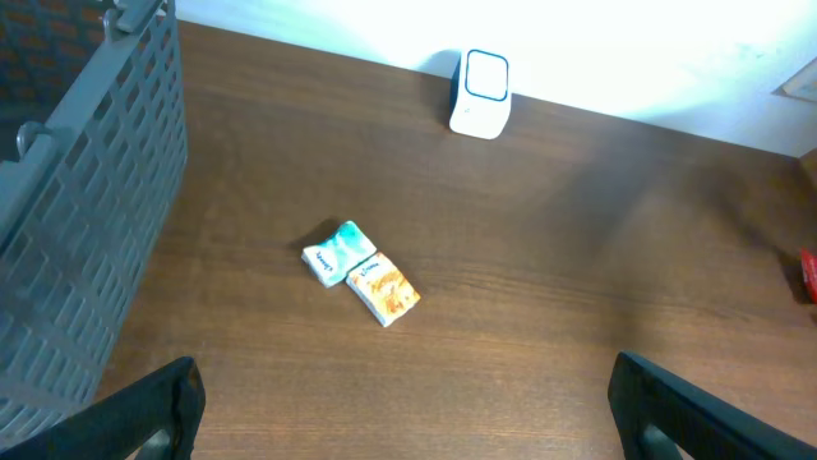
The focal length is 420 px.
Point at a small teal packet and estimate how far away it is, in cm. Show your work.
Position in the image: (338, 254)
Opposite edges: (314, 271), (362, 233)
Size in pixels = sqrt((362 - 314)^2 + (271 - 233)^2) = 61 px
True size: about 7.3 cm
Depth = focal length * true size / size in pixels = 420 * 7.3 / 61 = 50.3 cm
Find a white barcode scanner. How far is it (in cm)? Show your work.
Position in the image: (480, 88)
Opposite edges: (479, 137), (482, 50)
Size in pixels = sqrt((482 - 479)^2 + (137 - 50)^2) = 87 px
True size: about 13.8 cm
Depth = focal length * true size / size in pixels = 420 * 13.8 / 87 = 66.6 cm
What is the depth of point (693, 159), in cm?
83.2
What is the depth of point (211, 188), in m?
0.523
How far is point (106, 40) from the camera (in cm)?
25.5
